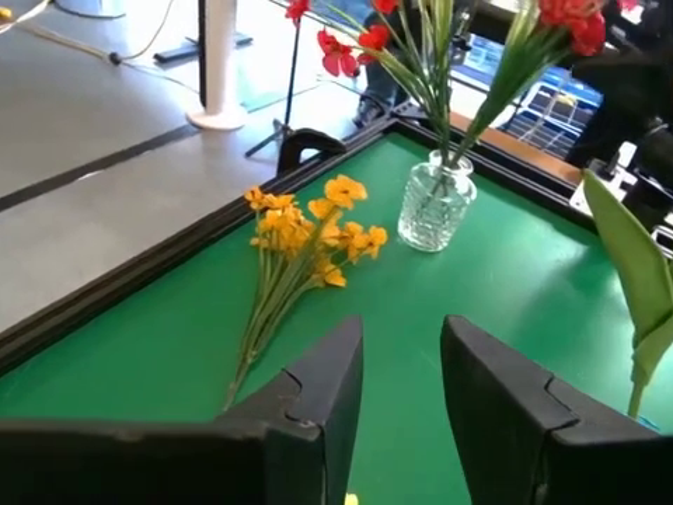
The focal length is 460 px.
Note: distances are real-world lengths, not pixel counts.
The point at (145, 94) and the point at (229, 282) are 2.3 meters apart.
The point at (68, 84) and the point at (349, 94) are 1.5 meters apart.
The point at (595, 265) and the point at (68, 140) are 2.1 meters apart.
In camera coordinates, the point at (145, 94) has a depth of 2.3 meters.
